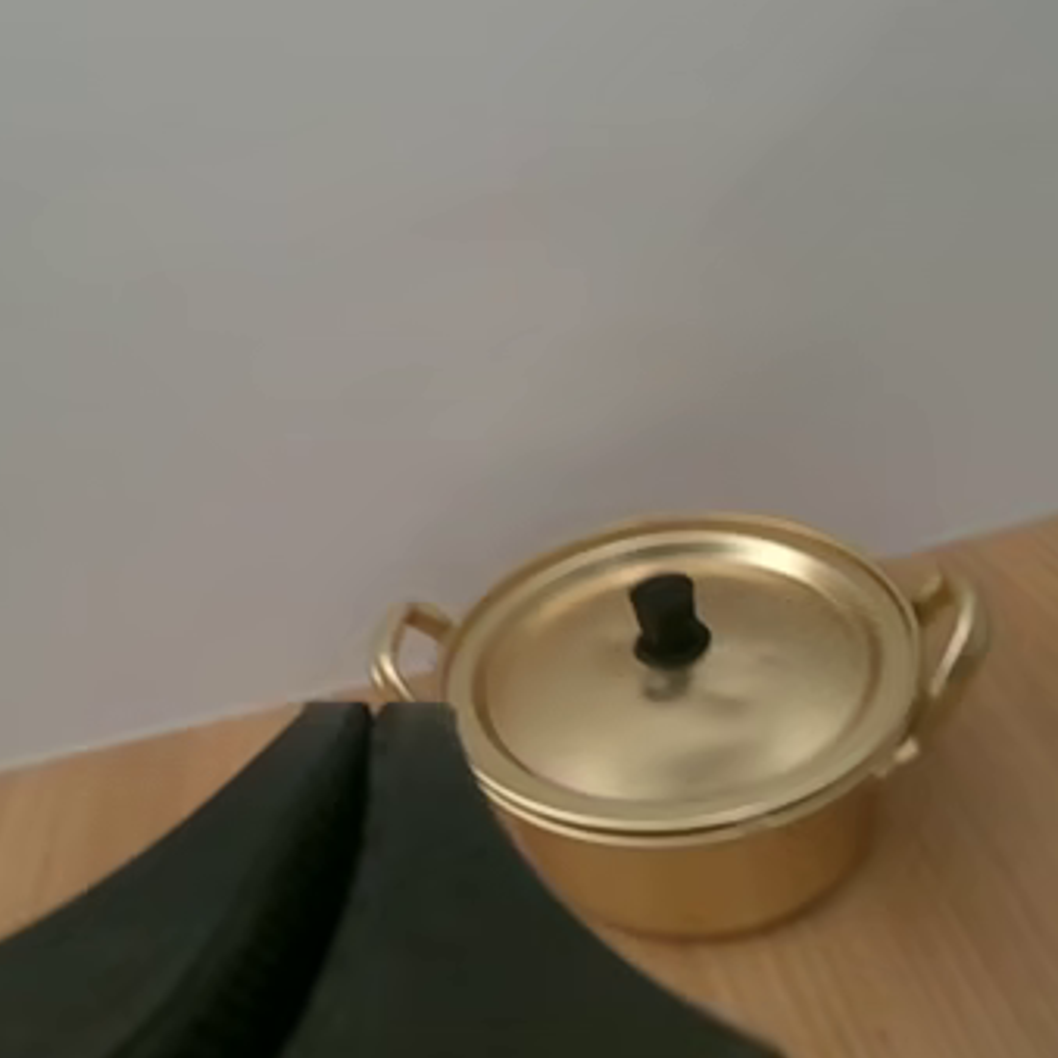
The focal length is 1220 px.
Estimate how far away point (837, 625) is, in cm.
42.4
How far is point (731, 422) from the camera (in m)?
0.532
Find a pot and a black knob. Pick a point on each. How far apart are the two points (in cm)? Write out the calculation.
Pot: at (691, 700), depth ≈ 40.1 cm
Black knob: at (669, 641), depth ≈ 41.2 cm
Gap in the image plane ≈ 1.9 cm
Depth gap = 41.2 − 40.1 = 1.1 cm
Straight-line distance = √(gap in the image plane² + depth gap²) = √(1.9² + 1.1²) = 2.2 cm
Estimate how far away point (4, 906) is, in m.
0.487
